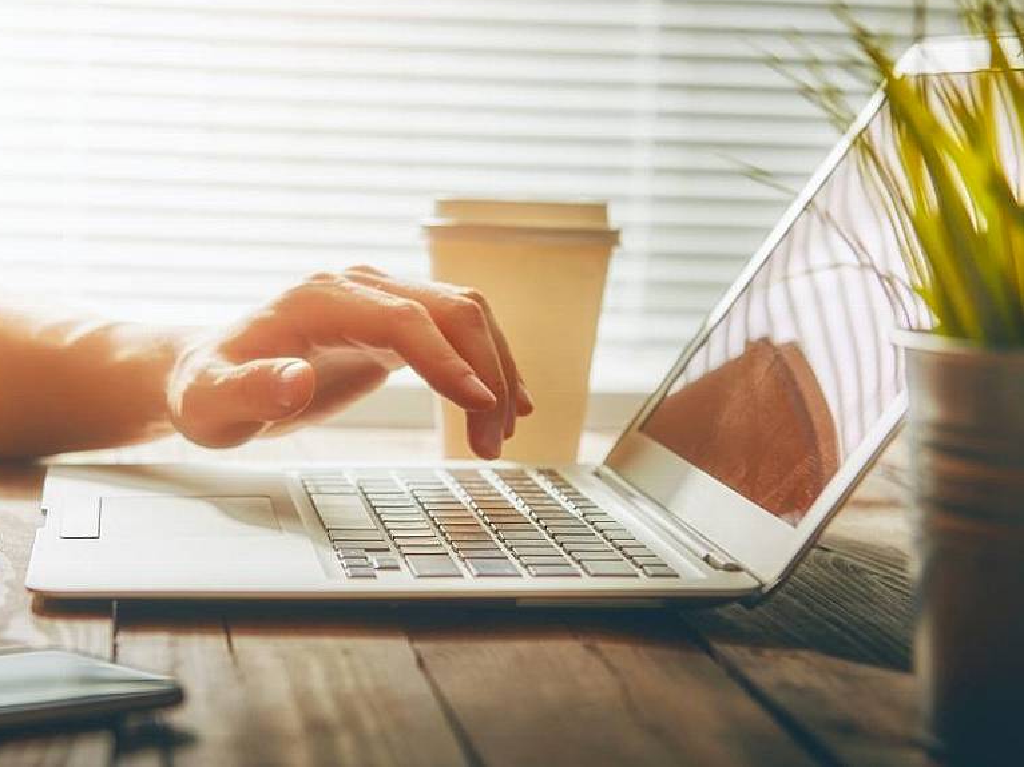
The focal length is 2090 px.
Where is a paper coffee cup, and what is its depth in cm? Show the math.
Pixel: (528, 303)
Edge pixels: (518, 201), (552, 460)
Size in pixels = sqrt((552 - 518)^2 + (460 - 201)^2) = 261 px
Physical size: about 12.7 cm
Depth = focal length * physical size / size in pixels = 2090 * 12.7 / 261 = 101.7 cm
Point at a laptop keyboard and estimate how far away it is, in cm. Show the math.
Pixel: (473, 524)
Edge pixels: (314, 507), (675, 572)
Size in pixels = sqrt((675 - 314)^2 + (572 - 507)^2) = 367 px
Physical size: about 14.5 cm
Depth = focal length * physical size / size in pixels = 2090 * 14.5 / 367 = 82.6 cm
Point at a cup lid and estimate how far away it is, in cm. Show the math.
Pixel: (522, 213)
Edge pixels: (435, 210), (608, 215)
Size in pixels = sqrt((608 - 435)^2 + (215 - 210)^2) = 173 px
Physical size: about 8.4 cm
Depth = focal length * physical size / size in pixels = 2090 * 8.4 / 173 = 101.5 cm
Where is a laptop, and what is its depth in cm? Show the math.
Pixel: (564, 520)
Edge pixels: (35, 587), (924, 322)
Size in pixels = sqrt((924 - 35)^2 + (587 - 322)^2) = 928 px
Physical size: about 37.0 cm
Depth = focal length * physical size / size in pixels = 2090 * 37.0 / 928 = 83.3 cm
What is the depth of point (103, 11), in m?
1.373
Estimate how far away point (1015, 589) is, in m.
0.636
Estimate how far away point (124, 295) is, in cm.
139.0
